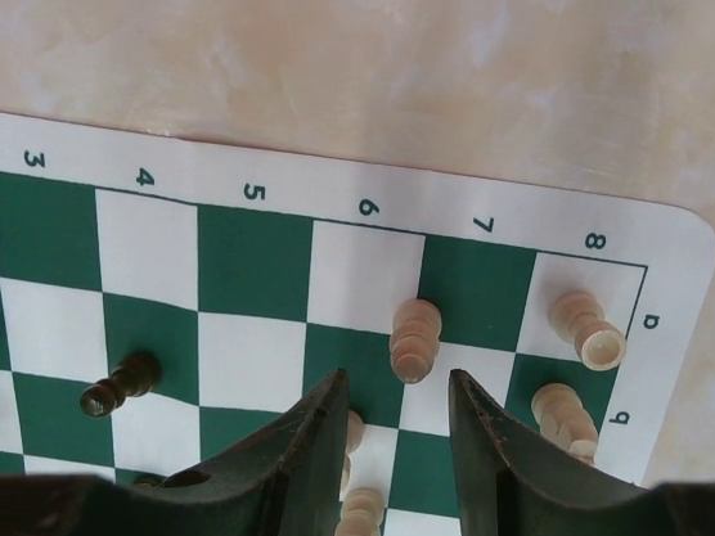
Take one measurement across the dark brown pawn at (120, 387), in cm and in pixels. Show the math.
Real span: about 2.8 cm
Edges: (87, 414), (155, 360)
Span in the image = sqrt((155 - 87)^2 + (414 - 360)^2) = 87 px
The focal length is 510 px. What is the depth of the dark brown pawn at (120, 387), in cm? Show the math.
Distance from the camera = focal length * real span / span in the image = 510 * 2.8 / 87 = 16.4 cm
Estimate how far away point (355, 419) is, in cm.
18.4
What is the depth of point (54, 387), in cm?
18.9
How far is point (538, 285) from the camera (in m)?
0.17
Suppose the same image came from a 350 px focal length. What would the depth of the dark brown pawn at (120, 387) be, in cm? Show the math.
Distance from the camera = focal length * real span / span in the image = 350 * 2.8 / 87 = 11.3 cm
